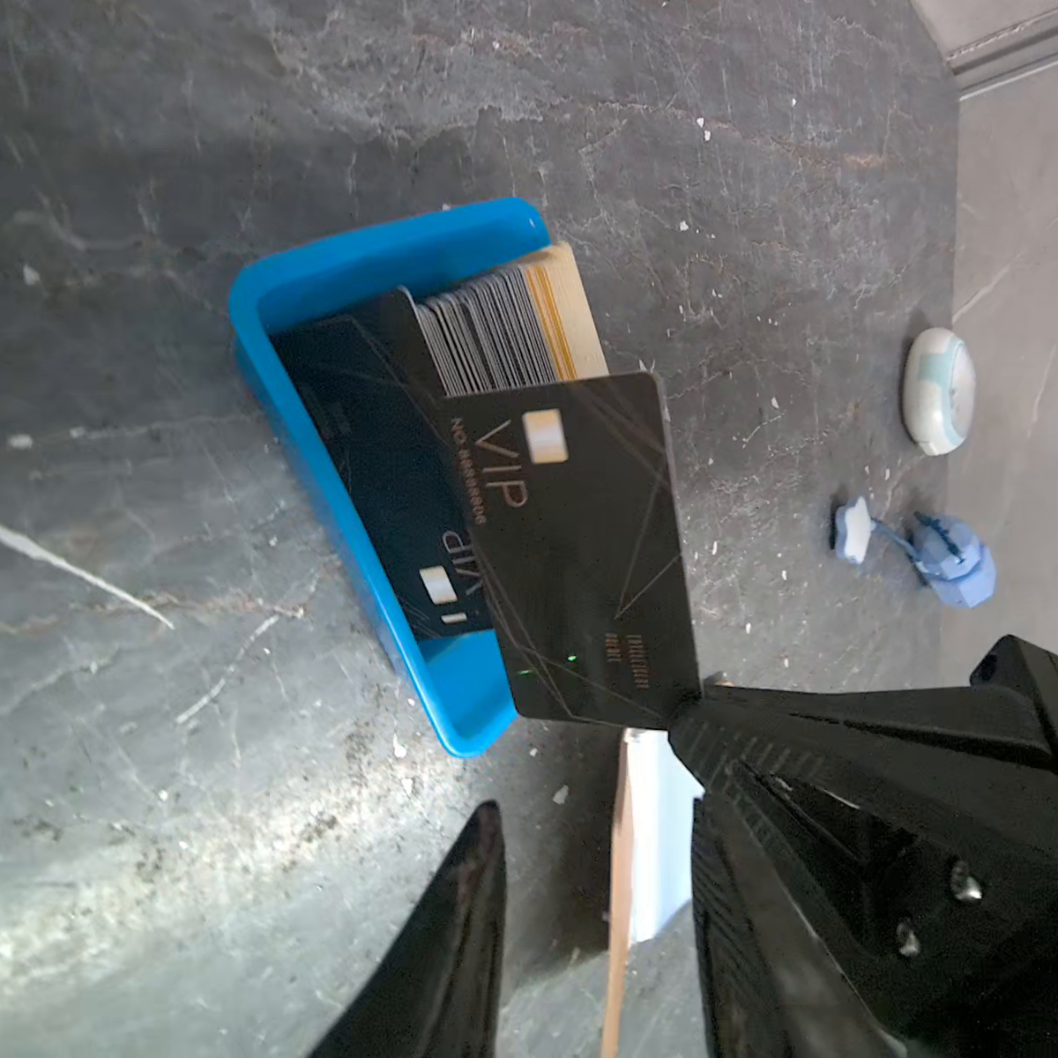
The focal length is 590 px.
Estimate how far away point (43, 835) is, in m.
0.138
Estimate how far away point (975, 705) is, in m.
0.135
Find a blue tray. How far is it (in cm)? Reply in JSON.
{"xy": [426, 251], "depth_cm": 15.9}
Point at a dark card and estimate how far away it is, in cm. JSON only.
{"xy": [562, 460], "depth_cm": 13.0}
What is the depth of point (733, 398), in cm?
33.8
